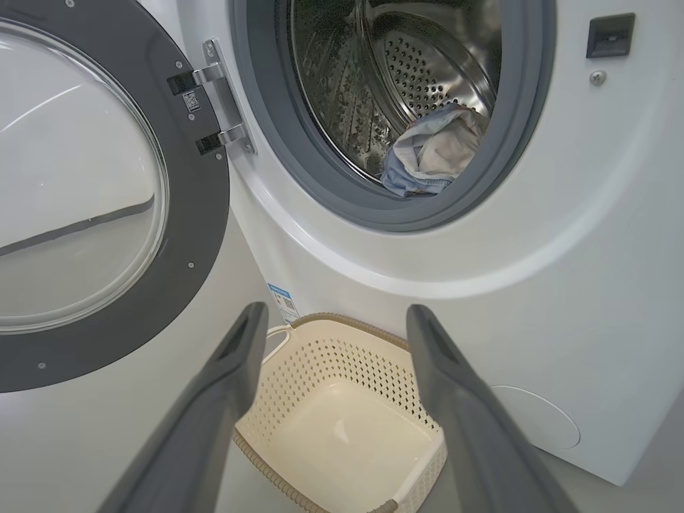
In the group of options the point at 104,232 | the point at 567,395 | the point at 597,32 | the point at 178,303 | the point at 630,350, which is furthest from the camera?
the point at 178,303

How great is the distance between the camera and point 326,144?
1.499 ft

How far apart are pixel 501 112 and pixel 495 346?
0.740 feet

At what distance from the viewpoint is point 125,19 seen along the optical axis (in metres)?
0.336

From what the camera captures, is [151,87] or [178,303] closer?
[151,87]

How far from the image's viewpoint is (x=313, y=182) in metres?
0.422

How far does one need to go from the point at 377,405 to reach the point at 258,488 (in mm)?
204

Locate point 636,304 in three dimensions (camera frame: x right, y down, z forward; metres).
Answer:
(0.205, 0.033, 0.244)

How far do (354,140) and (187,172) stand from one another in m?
0.235

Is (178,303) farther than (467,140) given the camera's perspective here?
Yes

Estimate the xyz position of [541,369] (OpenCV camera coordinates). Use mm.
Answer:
(189, 107, 333)

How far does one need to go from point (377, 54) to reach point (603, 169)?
439 mm

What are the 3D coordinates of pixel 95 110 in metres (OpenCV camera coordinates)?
(-0.267, -0.158, 0.356)

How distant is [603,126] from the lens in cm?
21.3

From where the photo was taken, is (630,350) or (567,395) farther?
(567,395)

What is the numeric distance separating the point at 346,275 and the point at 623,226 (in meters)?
0.293

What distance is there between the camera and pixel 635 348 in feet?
0.861

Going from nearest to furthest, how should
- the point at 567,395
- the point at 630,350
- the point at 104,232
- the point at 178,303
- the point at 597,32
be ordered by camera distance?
the point at 597,32 → the point at 630,350 → the point at 567,395 → the point at 104,232 → the point at 178,303

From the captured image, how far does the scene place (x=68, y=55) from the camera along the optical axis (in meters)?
0.326

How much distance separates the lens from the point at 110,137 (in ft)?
1.223

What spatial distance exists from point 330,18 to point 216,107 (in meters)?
0.210

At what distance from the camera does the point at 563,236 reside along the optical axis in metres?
0.257

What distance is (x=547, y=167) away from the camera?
24.9 cm
